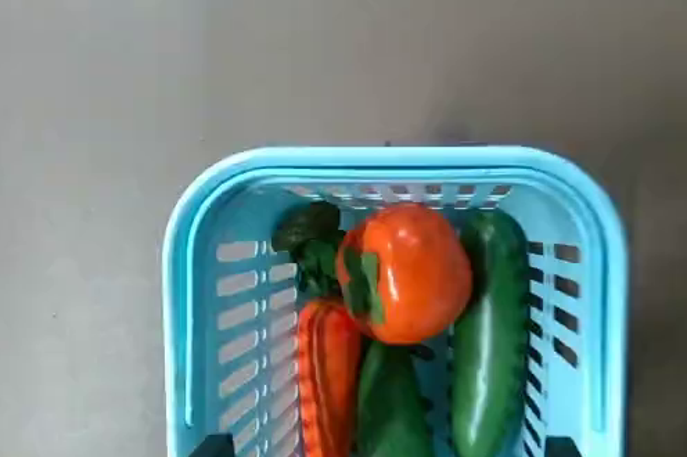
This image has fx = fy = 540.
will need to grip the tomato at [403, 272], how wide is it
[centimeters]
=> Probably around 7.8 cm.
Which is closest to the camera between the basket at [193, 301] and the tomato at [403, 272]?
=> I'd say the basket.
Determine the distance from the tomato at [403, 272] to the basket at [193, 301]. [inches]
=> It comes to 4.3 in.
